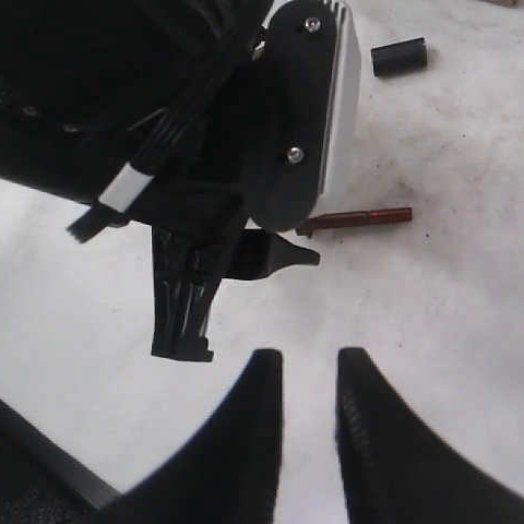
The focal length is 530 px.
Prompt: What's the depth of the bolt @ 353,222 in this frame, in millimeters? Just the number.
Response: 332

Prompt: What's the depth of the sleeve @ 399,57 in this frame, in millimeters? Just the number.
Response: 335

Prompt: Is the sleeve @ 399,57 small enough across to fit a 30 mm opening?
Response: Yes.

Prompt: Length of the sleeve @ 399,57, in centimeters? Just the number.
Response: 3

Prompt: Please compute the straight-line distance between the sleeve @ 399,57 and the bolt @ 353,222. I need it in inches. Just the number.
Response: 4

